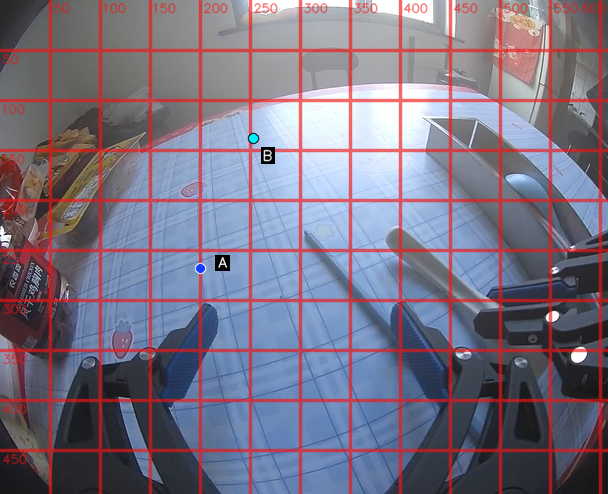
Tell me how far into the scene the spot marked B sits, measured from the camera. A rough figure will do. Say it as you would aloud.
twenty-seven centimetres
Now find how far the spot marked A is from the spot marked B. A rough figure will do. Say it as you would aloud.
nineteen centimetres
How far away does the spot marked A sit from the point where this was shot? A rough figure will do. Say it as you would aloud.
sixteen centimetres
